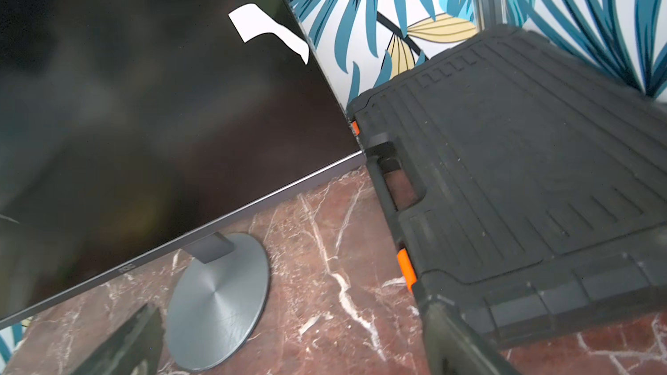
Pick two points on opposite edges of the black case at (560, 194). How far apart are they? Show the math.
Actual size ≈ 36.8 cm
Edges: (499, 26), (607, 322)
Size in the image = √((607 − 499)² + (322 − 26)²) = 315 px
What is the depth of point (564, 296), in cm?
22.9
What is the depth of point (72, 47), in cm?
19.2
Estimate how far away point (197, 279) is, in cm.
51.5
